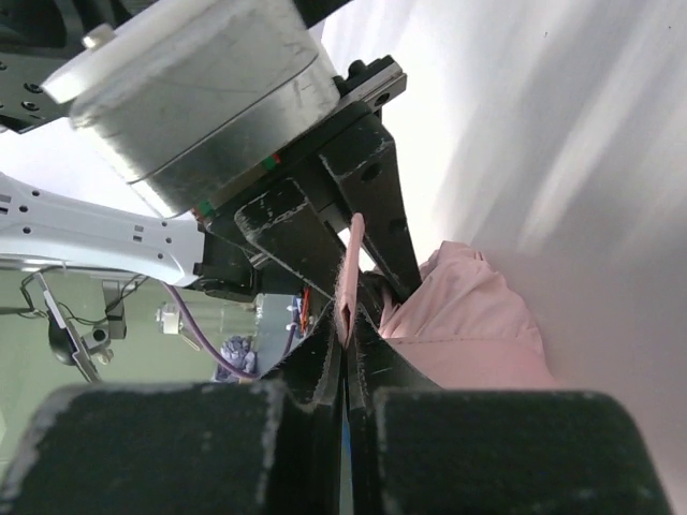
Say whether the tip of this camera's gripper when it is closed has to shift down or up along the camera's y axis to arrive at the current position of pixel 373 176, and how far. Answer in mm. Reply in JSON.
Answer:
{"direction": "up", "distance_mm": 43}

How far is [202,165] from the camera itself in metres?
0.09

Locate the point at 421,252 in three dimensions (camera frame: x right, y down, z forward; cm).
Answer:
(5.3, -0.1, 29.9)

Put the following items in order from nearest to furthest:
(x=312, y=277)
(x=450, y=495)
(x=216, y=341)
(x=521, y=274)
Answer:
1. (x=450, y=495)
2. (x=312, y=277)
3. (x=521, y=274)
4. (x=216, y=341)

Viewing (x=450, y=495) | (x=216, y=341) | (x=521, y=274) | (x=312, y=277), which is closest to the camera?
(x=450, y=495)

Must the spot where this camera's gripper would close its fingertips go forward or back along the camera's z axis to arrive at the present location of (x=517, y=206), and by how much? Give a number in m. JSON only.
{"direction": "forward", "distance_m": 0.061}

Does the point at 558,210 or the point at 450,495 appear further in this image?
the point at 558,210

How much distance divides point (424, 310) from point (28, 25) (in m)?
0.19

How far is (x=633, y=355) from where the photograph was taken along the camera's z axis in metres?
0.15

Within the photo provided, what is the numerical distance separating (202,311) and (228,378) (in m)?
0.16

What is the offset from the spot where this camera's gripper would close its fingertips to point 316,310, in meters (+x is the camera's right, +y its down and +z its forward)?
(-0.035, 0.050, 0.354)

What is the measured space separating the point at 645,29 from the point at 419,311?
0.440 ft

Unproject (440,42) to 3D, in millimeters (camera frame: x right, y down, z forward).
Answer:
(66, -150, 297)

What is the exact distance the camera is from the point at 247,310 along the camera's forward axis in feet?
3.08

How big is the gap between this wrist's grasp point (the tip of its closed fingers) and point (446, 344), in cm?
4.0

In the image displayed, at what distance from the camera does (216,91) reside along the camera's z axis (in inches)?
3.09

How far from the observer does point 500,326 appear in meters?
0.16

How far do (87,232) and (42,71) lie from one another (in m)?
0.26

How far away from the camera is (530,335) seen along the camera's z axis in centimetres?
17.6

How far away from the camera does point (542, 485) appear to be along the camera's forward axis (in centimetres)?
3.0

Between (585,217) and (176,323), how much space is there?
2.725 ft

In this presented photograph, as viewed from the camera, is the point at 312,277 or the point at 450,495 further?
the point at 312,277

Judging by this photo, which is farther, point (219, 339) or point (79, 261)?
point (219, 339)

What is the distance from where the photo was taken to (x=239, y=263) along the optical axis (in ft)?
1.59

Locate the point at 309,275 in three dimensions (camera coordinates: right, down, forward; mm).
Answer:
(-14, 8, 157)

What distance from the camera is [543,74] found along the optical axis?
0.20 metres

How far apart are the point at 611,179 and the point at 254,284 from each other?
0.41 m
